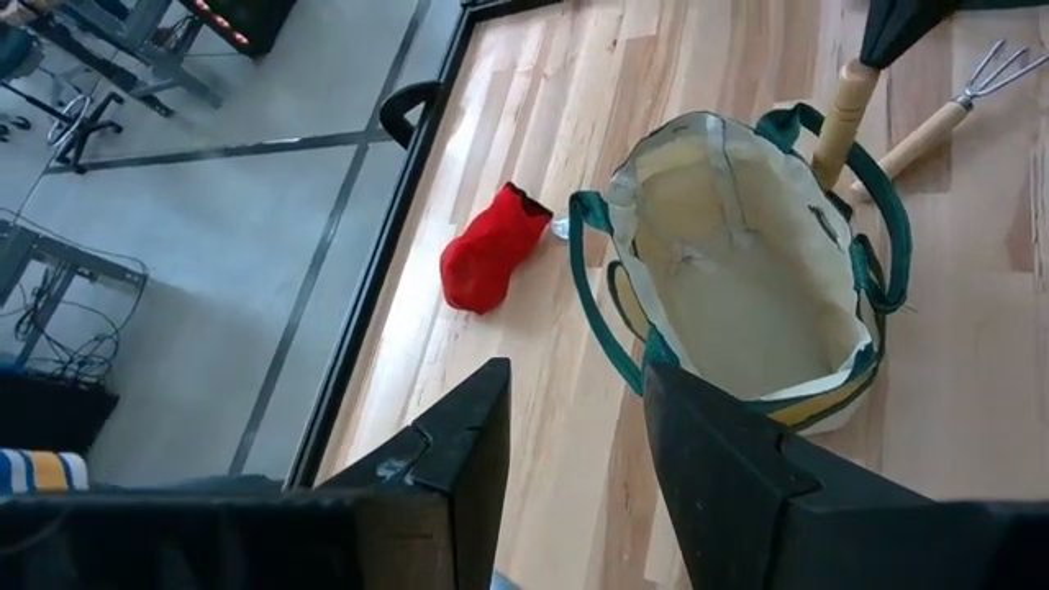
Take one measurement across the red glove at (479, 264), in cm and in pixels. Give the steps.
True span ≈ 12.9 cm
Edge pixels: (452, 306), (526, 196)
Apparent span = √((526 - 452)² + (306 - 196)²) = 133 px
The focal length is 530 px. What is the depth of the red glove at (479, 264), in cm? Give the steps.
Distance from the camera = focal length × true span / apparent span = 530 × 12.9 / 133 = 51.4 cm
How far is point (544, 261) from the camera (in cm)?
54.1
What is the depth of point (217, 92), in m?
3.069
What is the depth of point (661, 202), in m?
0.383
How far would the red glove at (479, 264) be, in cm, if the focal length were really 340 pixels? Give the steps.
Distance from the camera = focal length × true span / apparent span = 340 × 12.9 / 133 = 33.0 cm
